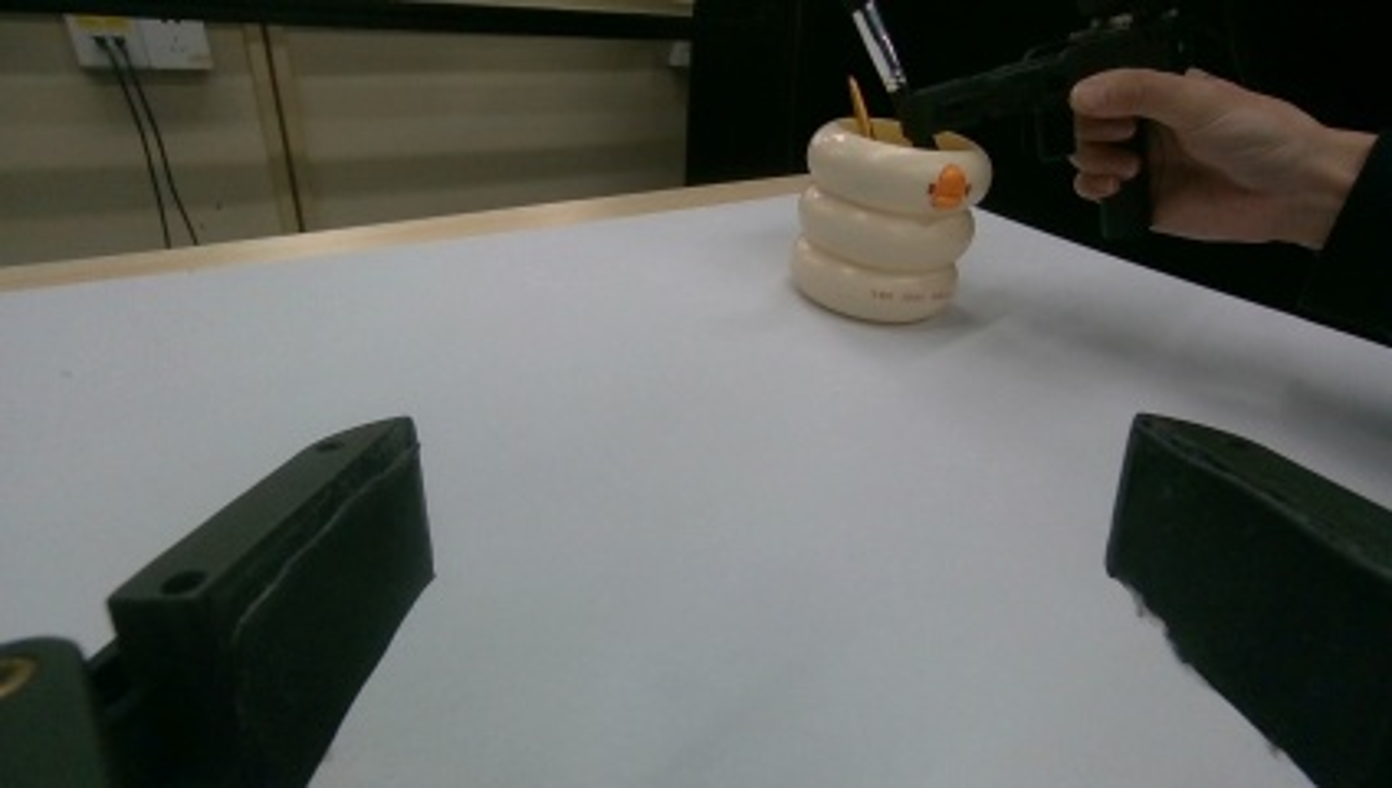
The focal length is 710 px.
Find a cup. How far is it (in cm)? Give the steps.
Position in the image: (888, 221)
Opposite edges: (866, 320), (904, 140)
Apparent size = sqrt((904 - 866)**2 + (320 - 140)**2) = 184 px
Real size ~ 9.7 cm
Distance from the camera = focal length * real size / apparent size = 710 * 9.7 / 184 = 37.4 cm
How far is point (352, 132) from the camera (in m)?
1.394
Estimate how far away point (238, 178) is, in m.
1.298
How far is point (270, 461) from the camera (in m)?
0.252
